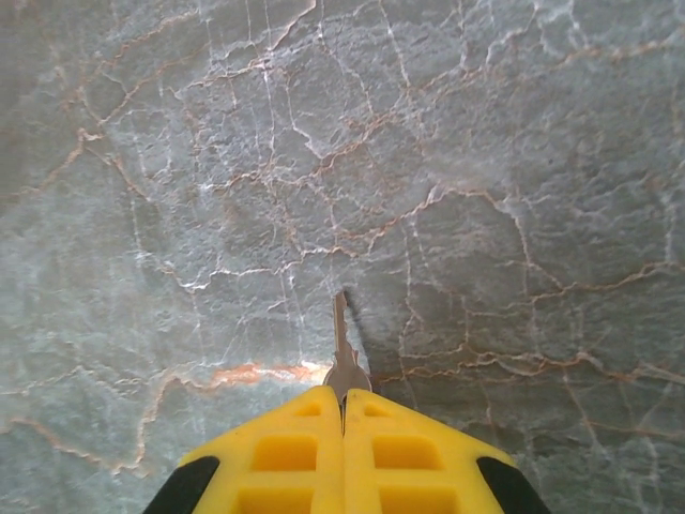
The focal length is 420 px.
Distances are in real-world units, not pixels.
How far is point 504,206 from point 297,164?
53 mm

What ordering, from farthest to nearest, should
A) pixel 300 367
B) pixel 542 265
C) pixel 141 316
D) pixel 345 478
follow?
pixel 141 316, pixel 300 367, pixel 542 265, pixel 345 478

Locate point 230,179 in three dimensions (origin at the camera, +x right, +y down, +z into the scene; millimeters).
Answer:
(-34, -21, 121)

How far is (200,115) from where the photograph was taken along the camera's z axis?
125mm

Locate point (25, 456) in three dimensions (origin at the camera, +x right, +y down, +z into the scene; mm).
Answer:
(-149, 94, 192)

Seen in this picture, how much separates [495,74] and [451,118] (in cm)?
1.2

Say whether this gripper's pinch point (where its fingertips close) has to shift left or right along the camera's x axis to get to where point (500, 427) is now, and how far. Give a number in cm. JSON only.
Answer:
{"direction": "right", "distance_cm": 3.3}

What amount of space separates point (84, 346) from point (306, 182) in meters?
0.121

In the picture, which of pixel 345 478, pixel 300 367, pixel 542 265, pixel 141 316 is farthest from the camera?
pixel 141 316

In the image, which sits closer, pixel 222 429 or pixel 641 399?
pixel 641 399

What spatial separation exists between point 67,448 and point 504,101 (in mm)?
207

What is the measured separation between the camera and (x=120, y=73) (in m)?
0.141

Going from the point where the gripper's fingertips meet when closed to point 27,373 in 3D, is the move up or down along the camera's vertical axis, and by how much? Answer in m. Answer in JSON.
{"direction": "down", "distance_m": 0.019}

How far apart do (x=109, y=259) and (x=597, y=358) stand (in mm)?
153

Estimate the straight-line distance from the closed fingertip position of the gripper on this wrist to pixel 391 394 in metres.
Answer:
0.013

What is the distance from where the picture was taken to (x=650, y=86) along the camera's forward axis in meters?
0.073

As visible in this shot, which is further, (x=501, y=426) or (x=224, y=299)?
(x=224, y=299)

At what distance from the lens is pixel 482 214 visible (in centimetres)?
8.8

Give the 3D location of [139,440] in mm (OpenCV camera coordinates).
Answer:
(-75, 68, 150)

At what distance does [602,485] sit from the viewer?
0.081 metres

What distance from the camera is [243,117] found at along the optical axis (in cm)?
11.7

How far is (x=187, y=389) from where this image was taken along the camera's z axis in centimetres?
13.6

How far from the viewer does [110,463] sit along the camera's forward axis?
6.28 inches

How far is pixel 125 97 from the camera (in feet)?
0.461

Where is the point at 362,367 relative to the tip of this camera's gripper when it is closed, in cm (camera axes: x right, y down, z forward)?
(0.3, -0.7, 1.1)

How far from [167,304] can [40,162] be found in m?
0.091

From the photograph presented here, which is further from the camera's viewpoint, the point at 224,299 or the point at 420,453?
the point at 224,299
